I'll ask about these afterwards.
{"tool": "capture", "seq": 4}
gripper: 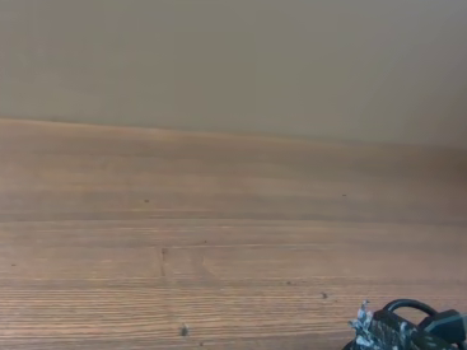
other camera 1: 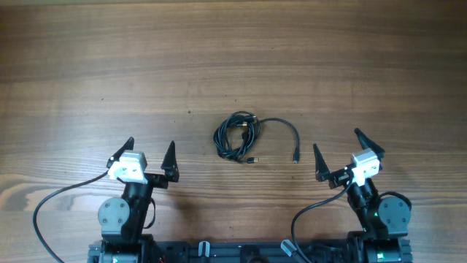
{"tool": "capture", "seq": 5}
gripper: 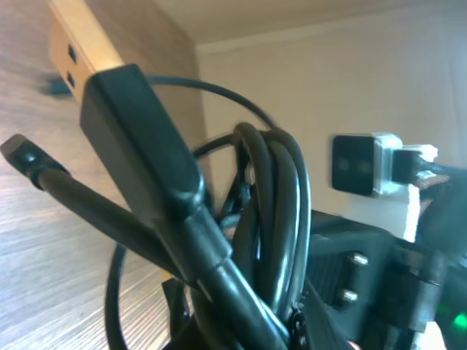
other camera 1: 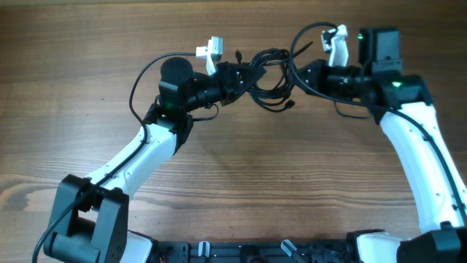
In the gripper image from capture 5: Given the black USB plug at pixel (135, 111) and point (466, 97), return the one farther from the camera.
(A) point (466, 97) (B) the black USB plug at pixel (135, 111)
(A)

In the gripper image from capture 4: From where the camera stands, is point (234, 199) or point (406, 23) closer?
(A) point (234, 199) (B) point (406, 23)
(A)

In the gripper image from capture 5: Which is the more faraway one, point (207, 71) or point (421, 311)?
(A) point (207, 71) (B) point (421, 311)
(A)

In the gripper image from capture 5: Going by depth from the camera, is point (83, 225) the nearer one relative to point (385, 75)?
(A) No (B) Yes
(B)

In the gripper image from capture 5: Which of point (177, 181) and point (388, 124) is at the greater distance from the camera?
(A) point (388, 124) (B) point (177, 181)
(A)

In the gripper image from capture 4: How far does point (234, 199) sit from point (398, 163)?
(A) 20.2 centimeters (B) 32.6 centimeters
(B)

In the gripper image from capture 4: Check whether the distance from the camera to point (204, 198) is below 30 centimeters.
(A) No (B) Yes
(A)

